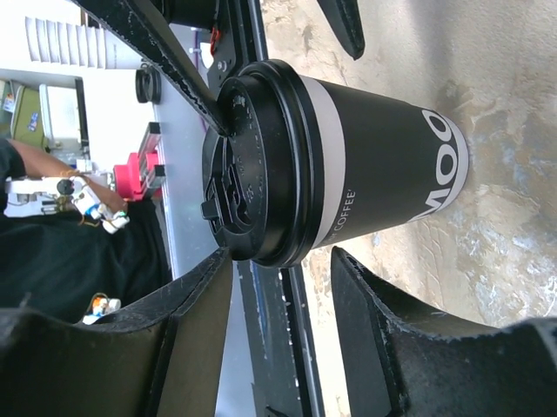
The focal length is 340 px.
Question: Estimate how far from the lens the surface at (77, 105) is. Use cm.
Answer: 219 cm.

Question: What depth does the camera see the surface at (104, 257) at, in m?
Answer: Maybe 0.94 m.

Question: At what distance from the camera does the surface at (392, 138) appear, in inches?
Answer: Looks like 6 in.

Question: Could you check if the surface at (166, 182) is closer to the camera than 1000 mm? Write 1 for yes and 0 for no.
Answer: 1

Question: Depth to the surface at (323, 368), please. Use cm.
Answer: 32 cm or so.

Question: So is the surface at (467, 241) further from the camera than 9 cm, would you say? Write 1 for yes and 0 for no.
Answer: 1

